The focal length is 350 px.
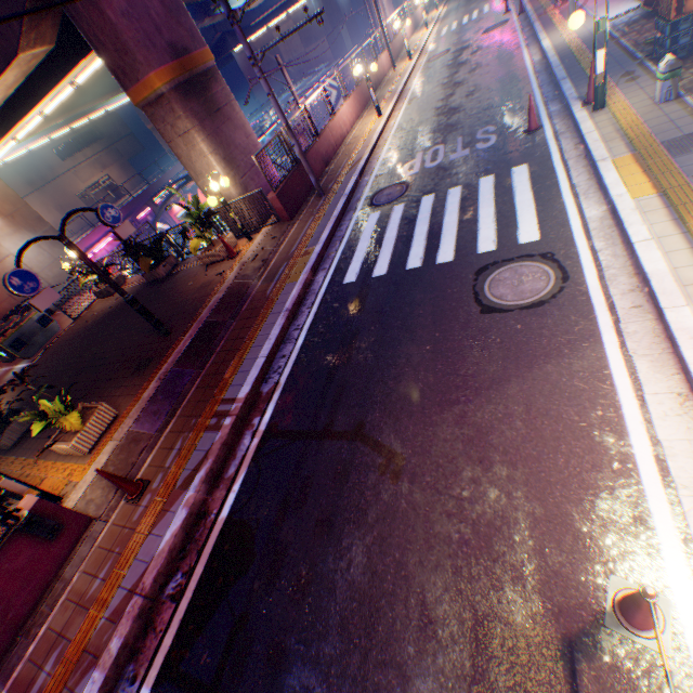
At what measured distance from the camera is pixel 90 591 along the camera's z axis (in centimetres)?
504

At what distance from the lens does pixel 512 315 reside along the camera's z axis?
5324 millimetres

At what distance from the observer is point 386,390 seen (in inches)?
214

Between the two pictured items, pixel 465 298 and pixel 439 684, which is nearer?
pixel 439 684

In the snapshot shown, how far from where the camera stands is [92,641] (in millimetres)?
4480

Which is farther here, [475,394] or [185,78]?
[185,78]

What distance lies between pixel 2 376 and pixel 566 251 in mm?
19831

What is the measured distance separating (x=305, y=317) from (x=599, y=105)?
8182 millimetres

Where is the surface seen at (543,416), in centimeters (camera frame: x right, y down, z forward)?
(234, 83, 412)

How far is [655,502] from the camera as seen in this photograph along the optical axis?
316 cm

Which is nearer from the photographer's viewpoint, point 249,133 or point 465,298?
point 465,298

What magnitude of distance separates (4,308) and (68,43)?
15.6 metres

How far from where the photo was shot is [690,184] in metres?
5.24

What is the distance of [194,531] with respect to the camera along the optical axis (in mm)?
5195

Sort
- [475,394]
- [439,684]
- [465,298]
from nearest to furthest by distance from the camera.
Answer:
[439,684] → [475,394] → [465,298]

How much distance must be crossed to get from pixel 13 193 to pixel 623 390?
29.5m

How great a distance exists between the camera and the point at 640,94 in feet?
24.9

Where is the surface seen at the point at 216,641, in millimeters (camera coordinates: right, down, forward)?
(-1515, 3426, 4023)

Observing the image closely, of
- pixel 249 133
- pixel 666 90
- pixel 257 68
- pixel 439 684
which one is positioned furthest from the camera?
pixel 249 133

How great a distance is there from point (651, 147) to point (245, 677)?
9.94 metres

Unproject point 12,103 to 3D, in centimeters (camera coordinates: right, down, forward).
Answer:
(-1198, -872, 1243)

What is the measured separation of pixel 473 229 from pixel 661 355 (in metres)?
4.32

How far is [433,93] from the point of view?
52.1 feet
